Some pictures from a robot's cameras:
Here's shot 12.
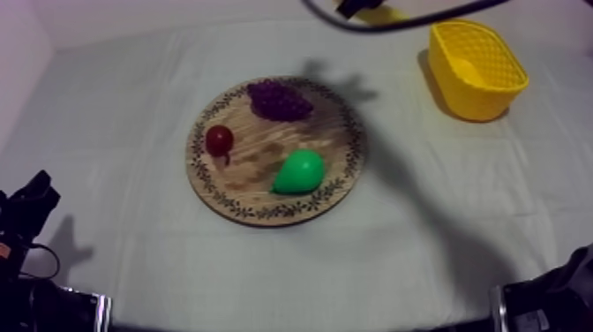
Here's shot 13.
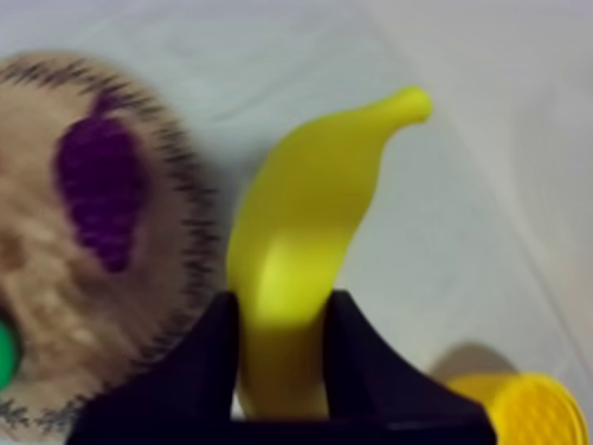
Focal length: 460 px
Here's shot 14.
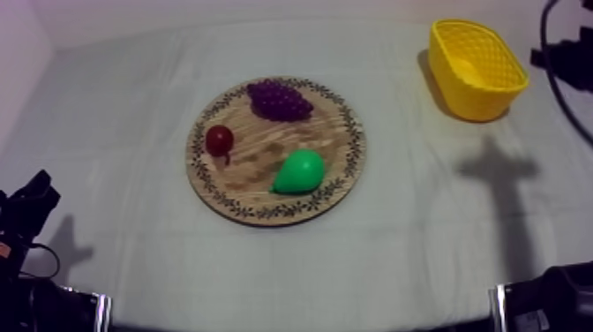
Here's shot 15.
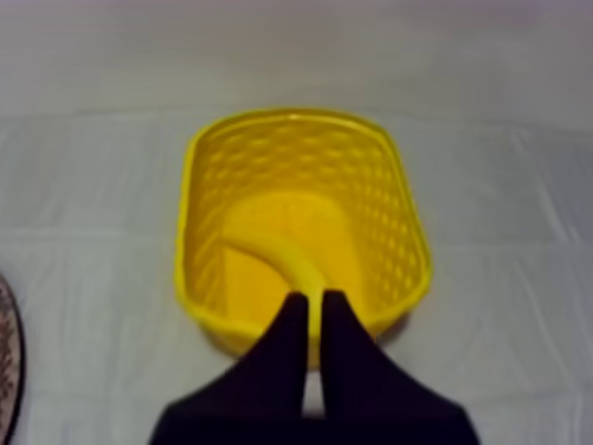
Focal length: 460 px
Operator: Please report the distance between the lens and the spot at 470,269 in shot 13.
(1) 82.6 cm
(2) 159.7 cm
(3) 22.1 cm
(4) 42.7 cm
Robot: (4)
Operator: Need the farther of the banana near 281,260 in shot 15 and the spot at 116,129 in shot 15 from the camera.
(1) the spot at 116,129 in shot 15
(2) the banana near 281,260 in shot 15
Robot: (1)
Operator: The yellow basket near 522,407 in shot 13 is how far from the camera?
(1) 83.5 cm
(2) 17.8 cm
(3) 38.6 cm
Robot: (3)
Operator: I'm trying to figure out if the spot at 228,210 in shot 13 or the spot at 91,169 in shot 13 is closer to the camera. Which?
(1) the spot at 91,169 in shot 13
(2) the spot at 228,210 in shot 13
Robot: (1)
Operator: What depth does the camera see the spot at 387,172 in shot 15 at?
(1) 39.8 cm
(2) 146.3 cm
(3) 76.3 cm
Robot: (1)
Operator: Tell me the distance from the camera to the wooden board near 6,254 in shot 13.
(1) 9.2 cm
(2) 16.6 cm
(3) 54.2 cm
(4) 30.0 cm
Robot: (4)
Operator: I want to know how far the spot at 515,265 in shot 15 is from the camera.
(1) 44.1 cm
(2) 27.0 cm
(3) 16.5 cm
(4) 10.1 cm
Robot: (1)
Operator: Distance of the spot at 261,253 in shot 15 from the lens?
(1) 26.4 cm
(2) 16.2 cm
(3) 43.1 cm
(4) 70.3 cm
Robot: (3)
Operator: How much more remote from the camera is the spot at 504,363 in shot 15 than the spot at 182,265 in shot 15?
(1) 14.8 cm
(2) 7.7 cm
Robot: (2)
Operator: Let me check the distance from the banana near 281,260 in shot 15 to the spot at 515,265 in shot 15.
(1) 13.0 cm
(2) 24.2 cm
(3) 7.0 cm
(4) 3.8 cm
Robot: (2)
